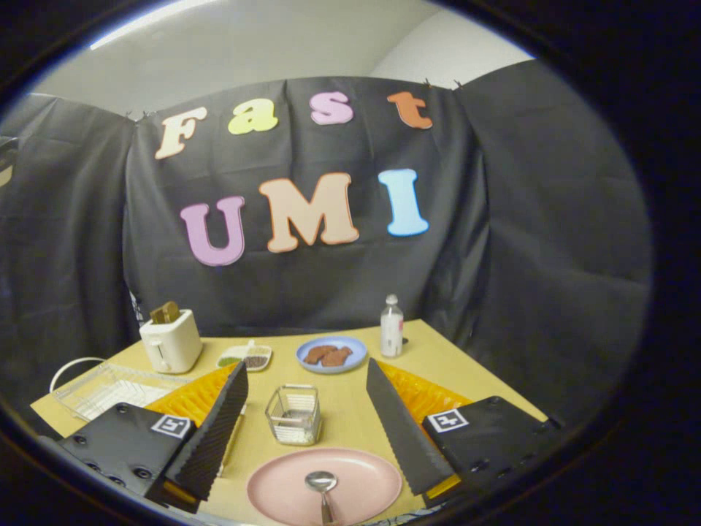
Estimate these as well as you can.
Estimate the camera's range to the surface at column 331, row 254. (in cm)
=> 95.0 centimeters
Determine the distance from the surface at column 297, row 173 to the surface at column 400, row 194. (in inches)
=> 17.2 inches
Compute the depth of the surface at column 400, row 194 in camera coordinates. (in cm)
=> 96.0 centimeters
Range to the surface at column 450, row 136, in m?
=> 0.941 meters
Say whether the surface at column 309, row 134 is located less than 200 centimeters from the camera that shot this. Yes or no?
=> yes
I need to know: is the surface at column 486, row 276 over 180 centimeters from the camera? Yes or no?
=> no
